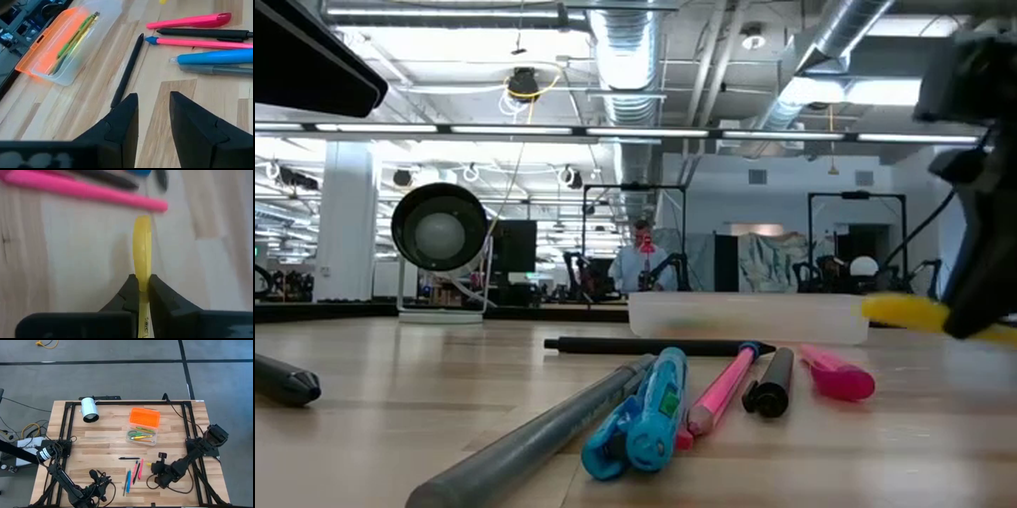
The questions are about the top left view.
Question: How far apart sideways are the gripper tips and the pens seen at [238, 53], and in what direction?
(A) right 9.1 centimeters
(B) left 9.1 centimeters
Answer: A

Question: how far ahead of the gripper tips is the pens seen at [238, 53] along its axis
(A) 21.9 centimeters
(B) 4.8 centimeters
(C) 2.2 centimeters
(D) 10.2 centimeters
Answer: D

